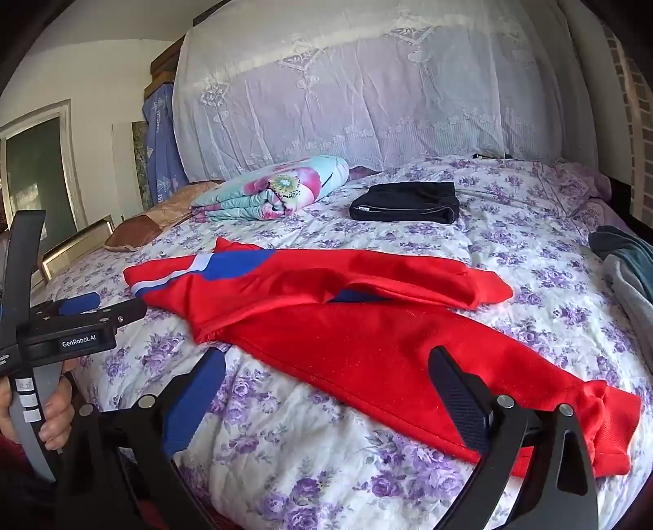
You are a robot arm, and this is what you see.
Q: Depth to the red pants @ (367, 326), please. Reply in plain English.
A: The red pants @ (367, 326) appear at a camera distance of 23.7 cm.
Q: Can you tell how far the spot at (145, 137) is from the camera? Reply in plain English.
A: From the look of it, the spot at (145, 137) is 122.5 cm from the camera.
Q: Estimate how far the spot at (189, 342) lies from the red pants @ (367, 326) in the physical scene. Reply in plain English.
A: The red pants @ (367, 326) and the spot at (189, 342) sit about 20.7 cm from each other.
Q: depth of the spot at (217, 140)
Reply in plain English.
A: The spot at (217, 140) has a depth from the camera of 98.1 cm.
Q: Depth check: which is nearer the camera, the spot at (342, 275) or the spot at (396, 202)? Reply in plain English.
A: Of the spot at (342, 275) and the spot at (396, 202), the camera is closer to the spot at (342, 275).
Q: The spot at (539, 266) — depth? Reply in plain English.
A: The depth of the spot at (539, 266) is 29.5 cm.
Q: The spot at (189, 342) — depth? Reply in plain English.
A: Measured from the camera, the spot at (189, 342) is 25.9 cm away.
